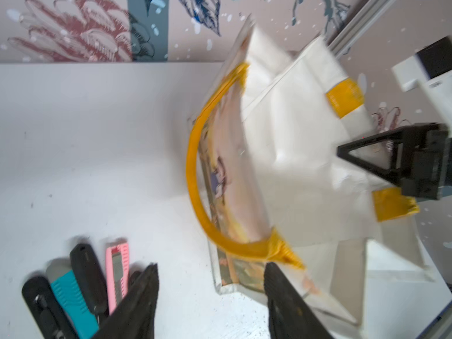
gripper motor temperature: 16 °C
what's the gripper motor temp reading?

The gripper motor temperature is 16 °C.

How far ahead of the fingertips, along the approach axis, is the spot at (294, 141)? Reply in plain English.

Moving straight along its axis, the tool tip reaches the level of the spot at (294, 141) after 182 mm.

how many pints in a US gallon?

8 US pints

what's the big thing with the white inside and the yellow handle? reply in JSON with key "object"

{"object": "bag"}

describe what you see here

An open bag with a white inside and a yellow handle sits on a white surface, with a few small black, teal and pink items to its left and floral wallpaper behind.

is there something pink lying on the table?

Yes, a small pink item.

